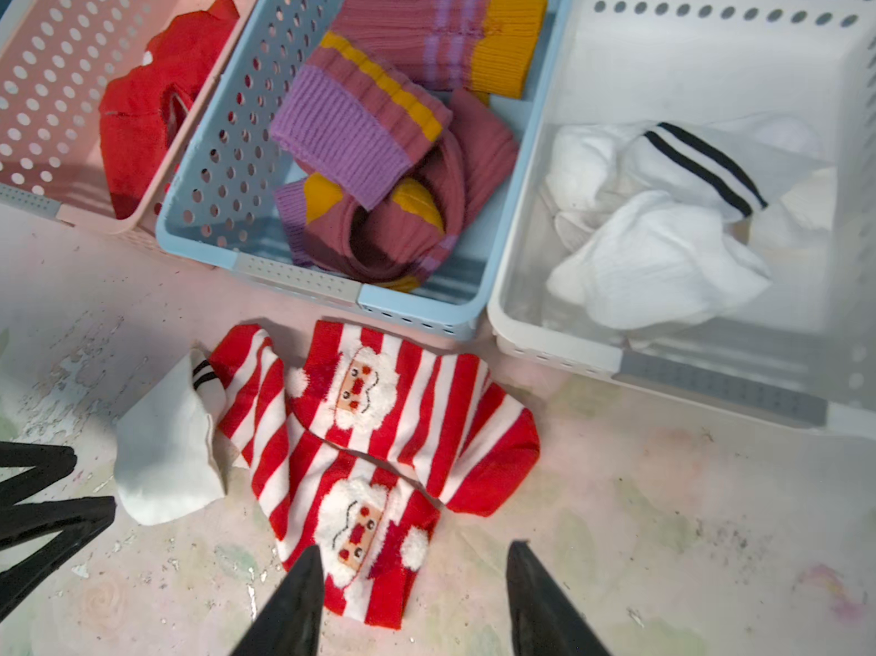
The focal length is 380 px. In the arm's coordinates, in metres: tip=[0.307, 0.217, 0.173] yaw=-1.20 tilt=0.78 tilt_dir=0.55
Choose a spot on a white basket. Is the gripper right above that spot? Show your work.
White basket: pixel (558, 354)
Where the gripper would land: (448, 504)
Offset right in the picture ≈ 0.060 m
Offset up in the picture ≈ 0.069 m
Picture right, in the arm's axes = (cos(yaw), sin(yaw)) = (cos(-1.20), sin(-1.20)) = (0.362, -0.932)
Picture up, in the arm's axes = (-sin(yaw), cos(yaw)) = (0.932, 0.362)
Move = offset right · picture right + offset up · picture up = 0.060 · (0.362, -0.932) + 0.069 · (0.932, 0.362) = (0.086, -0.031) m
Goal = tip + move = (0.307, 0.217) + (0.086, -0.031) = (0.393, 0.186) m
Length of the move = √(0.086² + (-0.031)²) = 0.091 m
Lined up (within 0.02 m)? 0.091 ≥ 0.02, so no
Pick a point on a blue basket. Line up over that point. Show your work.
Blue basket: pixel (223, 161)
Where the gripper would land: (448, 504)
Offset right in the picture ≈ -0.148 m
Offset up in the picture ≈ 0.214 m
Picture right, in the arm's axes = (cos(yaw), sin(yaw)) = (cos(-1.20), sin(-1.20)) = (0.362, -0.932)
Picture up, in the arm's axes = (-sin(yaw), cos(yaw)) = (0.932, 0.362)
Move = offset right · picture right + offset up · picture up = -0.148 · (0.362, -0.932) + 0.214 · (0.932, 0.362) = (0.146, 0.215) m
Goal = tip + move = (0.307, 0.217) + (0.146, 0.215) = (0.453, 0.432) m
Length of the move = √(0.146² + 0.215²) = 0.260 m
Lined up to begin with (within 0.02 m)? 0.260 ≥ 0.02, so no
